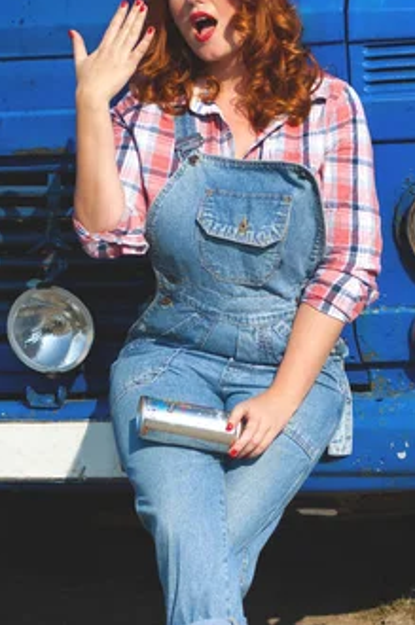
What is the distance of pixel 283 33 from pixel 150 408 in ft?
2.45

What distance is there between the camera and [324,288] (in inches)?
122

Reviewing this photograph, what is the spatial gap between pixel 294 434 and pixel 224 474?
5.9 inches

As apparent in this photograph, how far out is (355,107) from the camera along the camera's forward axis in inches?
125

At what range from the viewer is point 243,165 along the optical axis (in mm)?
3081

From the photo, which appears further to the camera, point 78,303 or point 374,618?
point 374,618

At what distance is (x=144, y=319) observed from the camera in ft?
10.6

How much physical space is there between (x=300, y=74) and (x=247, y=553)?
88 centimetres

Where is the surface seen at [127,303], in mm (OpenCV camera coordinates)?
(-163, -17, 3472)

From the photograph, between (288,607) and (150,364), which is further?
(288,607)

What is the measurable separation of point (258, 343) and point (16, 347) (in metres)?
0.59

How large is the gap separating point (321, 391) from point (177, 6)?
0.76 meters

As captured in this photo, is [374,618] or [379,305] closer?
[379,305]

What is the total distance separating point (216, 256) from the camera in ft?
10.1

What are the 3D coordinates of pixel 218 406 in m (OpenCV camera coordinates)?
(0.02, 0.17, 3.11)

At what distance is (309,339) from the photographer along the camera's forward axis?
3.07 metres

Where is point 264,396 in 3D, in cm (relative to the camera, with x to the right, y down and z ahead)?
(10, 15, 302)

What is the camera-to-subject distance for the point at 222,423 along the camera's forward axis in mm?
2974

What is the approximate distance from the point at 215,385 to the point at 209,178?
0.38 metres

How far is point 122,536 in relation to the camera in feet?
17.0

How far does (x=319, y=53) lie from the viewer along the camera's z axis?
333 cm
